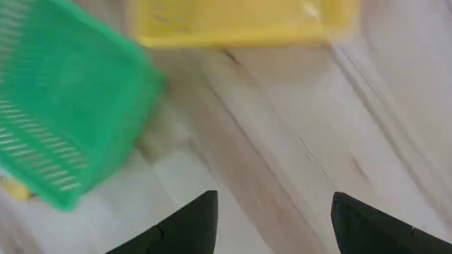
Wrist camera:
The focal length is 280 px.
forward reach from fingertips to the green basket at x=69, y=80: 13.5 centimetres
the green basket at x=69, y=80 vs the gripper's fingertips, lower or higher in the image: higher
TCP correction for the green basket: left by 15.7 centimetres and up by 3.4 centimetres
